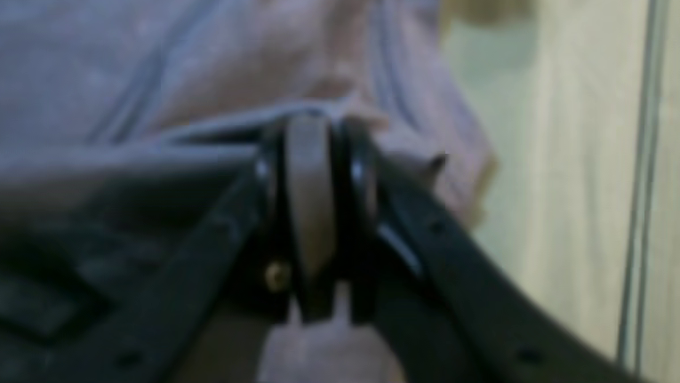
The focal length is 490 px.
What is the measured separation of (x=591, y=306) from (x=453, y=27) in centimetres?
14.1

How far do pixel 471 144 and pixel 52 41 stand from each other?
0.645 feet

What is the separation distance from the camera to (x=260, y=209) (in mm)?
89

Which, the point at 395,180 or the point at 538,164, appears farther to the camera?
the point at 538,164

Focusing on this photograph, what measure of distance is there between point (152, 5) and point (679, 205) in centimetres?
26.1

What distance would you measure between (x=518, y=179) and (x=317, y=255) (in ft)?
0.499

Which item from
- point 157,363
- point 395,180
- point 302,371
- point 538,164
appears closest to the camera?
point 157,363

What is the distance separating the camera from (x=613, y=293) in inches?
8.43

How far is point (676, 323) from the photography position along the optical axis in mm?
214

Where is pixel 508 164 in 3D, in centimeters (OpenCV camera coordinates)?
(7.6, -1.2, 22.2)

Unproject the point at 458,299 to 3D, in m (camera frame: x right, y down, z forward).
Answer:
(0.016, 0.015, 0.067)

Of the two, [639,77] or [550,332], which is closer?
[550,332]

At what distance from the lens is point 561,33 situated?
0.236 m

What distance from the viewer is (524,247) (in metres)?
0.215

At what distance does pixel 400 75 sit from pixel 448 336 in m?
0.154

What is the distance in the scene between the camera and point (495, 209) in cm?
21.8

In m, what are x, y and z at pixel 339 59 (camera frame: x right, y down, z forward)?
(0.000, -0.056, 0.206)

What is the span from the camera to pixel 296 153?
9.8 centimetres

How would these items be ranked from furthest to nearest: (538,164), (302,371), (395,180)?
(538,164) → (302,371) → (395,180)

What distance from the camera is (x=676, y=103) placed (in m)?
0.232

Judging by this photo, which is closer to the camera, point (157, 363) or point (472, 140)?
point (157, 363)

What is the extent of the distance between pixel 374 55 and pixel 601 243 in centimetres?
13.0

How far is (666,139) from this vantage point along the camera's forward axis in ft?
0.750
